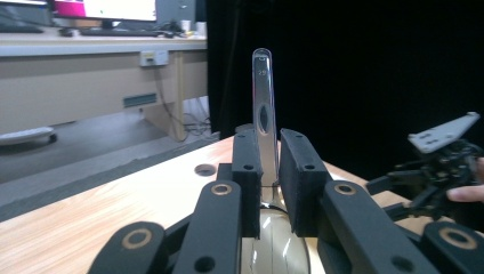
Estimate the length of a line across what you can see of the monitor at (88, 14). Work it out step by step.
True size ≈ 59.3 cm
Opposite edges: (53, 14), (155, 14)
Size in pixels = 155 - 53 = 102 px
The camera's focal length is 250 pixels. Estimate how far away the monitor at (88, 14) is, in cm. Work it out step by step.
Distance from the camera = focal length * true size / size in pixels = 250 * 59.3 / 102 = 145.3 cm
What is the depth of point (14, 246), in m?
0.35
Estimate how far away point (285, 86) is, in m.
1.44
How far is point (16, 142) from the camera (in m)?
1.50
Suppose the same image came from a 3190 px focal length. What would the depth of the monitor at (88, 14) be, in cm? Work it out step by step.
Distance from the camera = focal length * true size / size in pixels = 3190 * 59.3 / 102 = 1854.6 cm
